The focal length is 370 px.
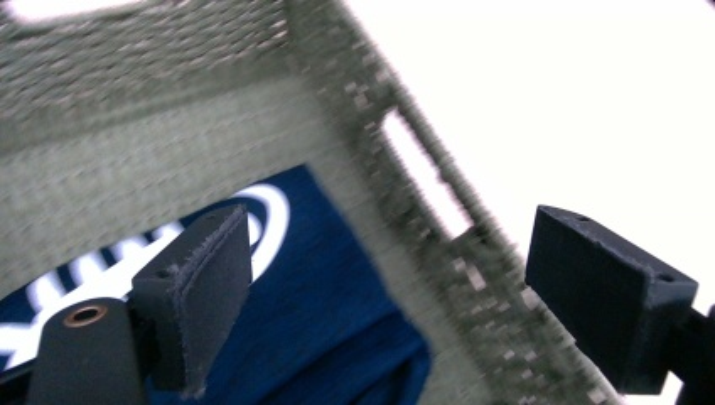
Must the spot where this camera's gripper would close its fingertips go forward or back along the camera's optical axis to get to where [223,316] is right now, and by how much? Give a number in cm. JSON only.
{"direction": "back", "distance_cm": 3.0}

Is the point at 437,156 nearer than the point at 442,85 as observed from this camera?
Yes

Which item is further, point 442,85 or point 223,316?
point 442,85

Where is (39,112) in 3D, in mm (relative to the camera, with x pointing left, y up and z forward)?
(237, 68, 271)

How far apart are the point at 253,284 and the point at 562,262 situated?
0.203 metres

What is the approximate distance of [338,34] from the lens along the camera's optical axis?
226 millimetres

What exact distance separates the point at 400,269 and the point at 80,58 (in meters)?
0.271

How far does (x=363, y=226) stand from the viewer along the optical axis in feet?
0.902

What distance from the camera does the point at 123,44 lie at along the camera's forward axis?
26.0 centimetres

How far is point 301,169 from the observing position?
284 mm

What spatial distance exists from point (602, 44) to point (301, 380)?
0.460m

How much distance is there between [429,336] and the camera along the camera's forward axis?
9.92 inches

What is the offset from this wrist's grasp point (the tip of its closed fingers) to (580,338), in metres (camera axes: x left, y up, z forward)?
(-0.041, -0.023, -0.032)

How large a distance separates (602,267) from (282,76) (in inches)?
11.59

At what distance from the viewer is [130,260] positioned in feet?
0.790

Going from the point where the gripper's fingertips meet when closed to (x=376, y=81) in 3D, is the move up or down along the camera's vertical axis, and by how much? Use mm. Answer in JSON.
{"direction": "up", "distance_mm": 76}

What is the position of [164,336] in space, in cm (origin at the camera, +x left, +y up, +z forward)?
(3.5, -2.4, 6.6)

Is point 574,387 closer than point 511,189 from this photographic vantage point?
Yes

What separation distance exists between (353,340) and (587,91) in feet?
1.122

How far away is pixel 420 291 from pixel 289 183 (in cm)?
12.6

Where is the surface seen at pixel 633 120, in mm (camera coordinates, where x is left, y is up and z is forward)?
(-280, 83, 368)

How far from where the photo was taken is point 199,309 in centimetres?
7.2

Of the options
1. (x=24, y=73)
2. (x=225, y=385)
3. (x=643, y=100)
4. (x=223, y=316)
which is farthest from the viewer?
(x=643, y=100)

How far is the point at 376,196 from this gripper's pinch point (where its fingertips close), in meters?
0.170

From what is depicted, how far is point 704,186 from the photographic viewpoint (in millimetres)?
349

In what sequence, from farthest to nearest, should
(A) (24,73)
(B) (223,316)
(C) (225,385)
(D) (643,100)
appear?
(D) (643,100), (A) (24,73), (C) (225,385), (B) (223,316)

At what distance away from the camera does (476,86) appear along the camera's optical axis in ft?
1.155
